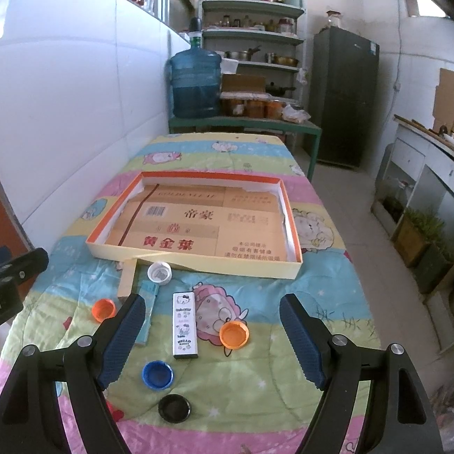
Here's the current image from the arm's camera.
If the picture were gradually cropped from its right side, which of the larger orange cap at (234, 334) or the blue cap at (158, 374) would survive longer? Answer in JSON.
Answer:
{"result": "the blue cap"}
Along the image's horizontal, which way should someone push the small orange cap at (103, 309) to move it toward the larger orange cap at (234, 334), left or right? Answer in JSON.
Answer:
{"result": "right"}
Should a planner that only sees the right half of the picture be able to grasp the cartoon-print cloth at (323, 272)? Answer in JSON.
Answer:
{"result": "yes"}
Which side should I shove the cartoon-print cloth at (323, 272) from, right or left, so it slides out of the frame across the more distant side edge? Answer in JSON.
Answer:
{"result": "right"}
